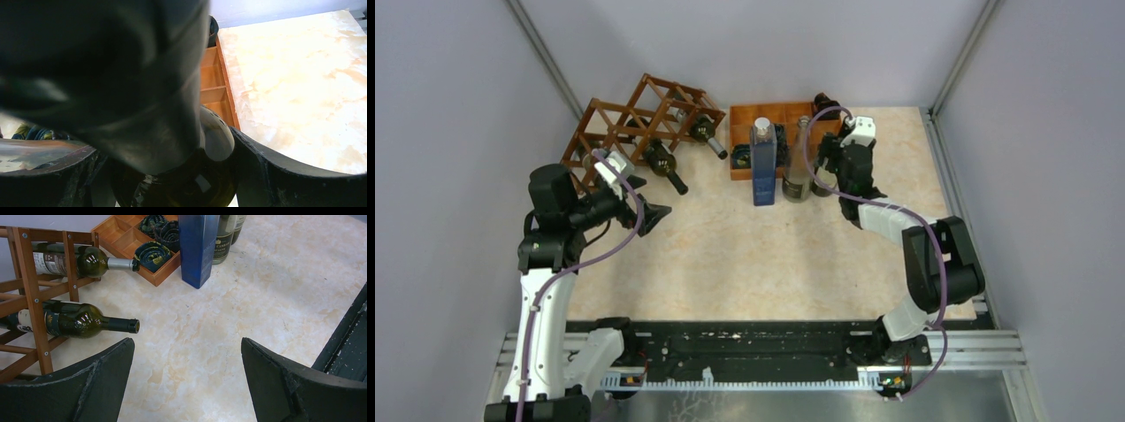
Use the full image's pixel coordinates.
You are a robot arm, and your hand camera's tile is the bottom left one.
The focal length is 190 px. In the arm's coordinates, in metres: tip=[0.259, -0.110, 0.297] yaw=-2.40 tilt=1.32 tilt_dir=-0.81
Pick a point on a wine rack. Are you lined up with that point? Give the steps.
Wine rack: pixel (27, 279)
Going straight down, the gripper lands at: (196, 384)
Error right in the picture ~ -0.269 m
Error up in the picture ~ 0.142 m
Picture right, in the arm's axes = (cos(yaw), sin(yaw)) = (cos(-2.40), sin(-2.40)) = (-0.737, -0.675)
Picture up, in the arm's axes = (-sin(yaw), cos(yaw)) = (0.675, -0.737)
Move = error right * picture right + error up * picture up = -0.269 * (-0.737, -0.675) + 0.142 * (0.675, -0.737) = (0.294, 0.077) m
New position = tip + move = (0.259, -0.110) + (0.294, 0.077) = (0.553, -0.033) m
Length of the move = sqrt(0.294**2 + 0.077**2) = 0.304 m
Lined up (within 0.02 m)? 0.304 >= 0.02, so no
